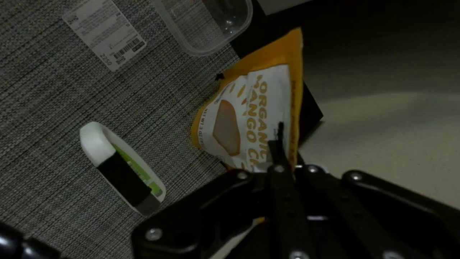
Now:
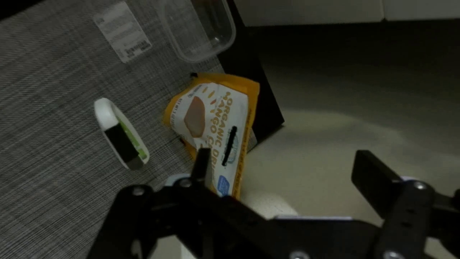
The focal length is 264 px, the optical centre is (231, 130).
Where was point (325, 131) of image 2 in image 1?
[383, 118]
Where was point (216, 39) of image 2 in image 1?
[228, 22]
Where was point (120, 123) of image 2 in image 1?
[118, 153]
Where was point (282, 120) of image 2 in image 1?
[321, 114]
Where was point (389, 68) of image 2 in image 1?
[440, 29]
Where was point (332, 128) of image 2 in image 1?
[392, 113]
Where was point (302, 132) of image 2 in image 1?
[351, 125]
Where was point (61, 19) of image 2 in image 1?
[17, 23]
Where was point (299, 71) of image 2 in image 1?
[321, 59]
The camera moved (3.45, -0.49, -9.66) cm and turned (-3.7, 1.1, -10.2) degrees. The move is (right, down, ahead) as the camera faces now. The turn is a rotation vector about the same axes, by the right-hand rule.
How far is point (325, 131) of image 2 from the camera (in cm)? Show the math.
Match in image 1: (383, 118)
Lens distortion: small
Corrected for the turn = (383, 118) rotated by (3.7, -1.1, 10.2) degrees = (378, 128)
Parallax in x = 378 − 325 = 53 px
Pixels from centre = 378 − 231 = 147 px
Depth = (focal length × move right − pixels from centre × move ahead) / parallax = (264 × 3.45 − 147 × (-9.66)) / 53 = (910.8 − (-1420.02)) / 53 = 2330.82 / 53 = 44.0 cm
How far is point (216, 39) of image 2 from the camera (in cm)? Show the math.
Match in image 1: (228, 22)
Lens distortion: small
Corrected for the turn = (228, 22) rotated by (3.7, -1.1, 10.2) degrees = (244, 2)
Parallax in y = 2 − 39 = -37 px
Pixels from centre = 2 − 130 = -128 px
Depth = (focal length × move down − pixels from centre × move ahead) / parallax = (264 × (-0.49) − (-128) × (-9.66)) / (-37) = (-129.36 − 1236.48) / (-37) = -1365.84 / (-37) = 36.9 cm
